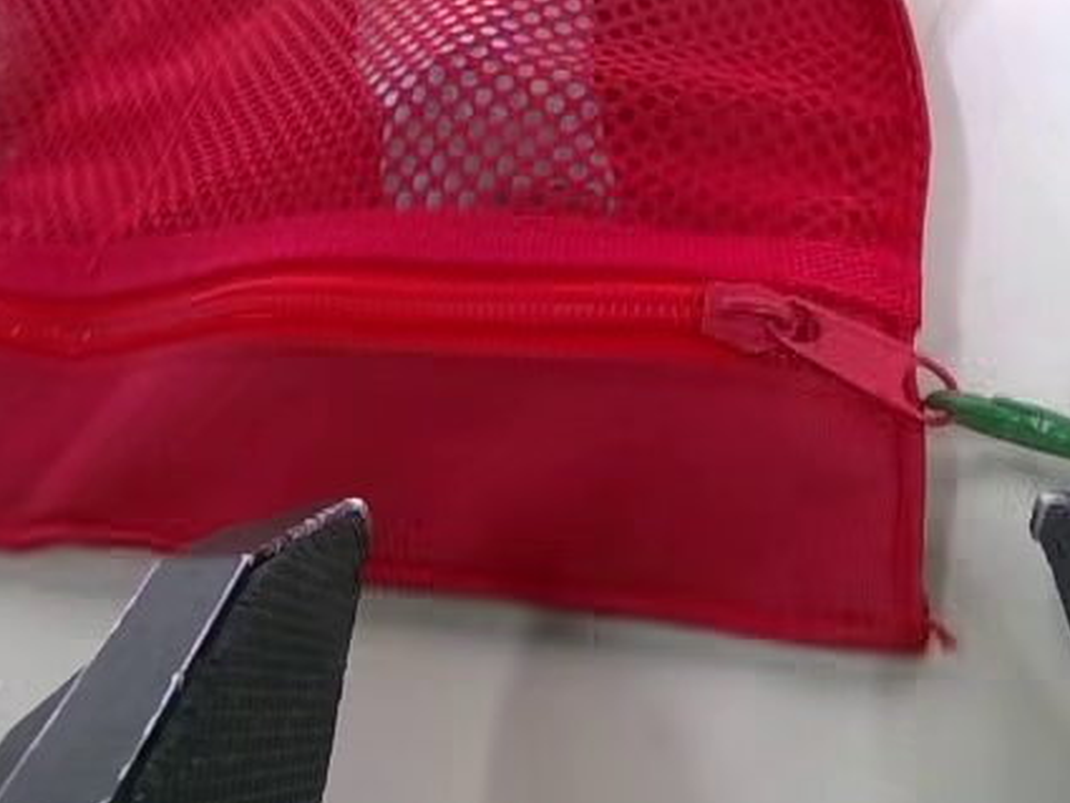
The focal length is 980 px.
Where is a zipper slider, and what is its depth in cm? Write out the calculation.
Pixel: (759, 320)
Edges: (708, 299), (916, 381)
Span in pixels = sqrt((916 - 708)^2 + (381 - 299)^2) = 224 px
True span ≈ 2.7 cm
Depth = focal length * true span / span in pixels = 980 * 2.7 / 224 = 11.8 cm
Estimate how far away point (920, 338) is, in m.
0.130
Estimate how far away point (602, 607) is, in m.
0.119
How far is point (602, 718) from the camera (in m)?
0.114
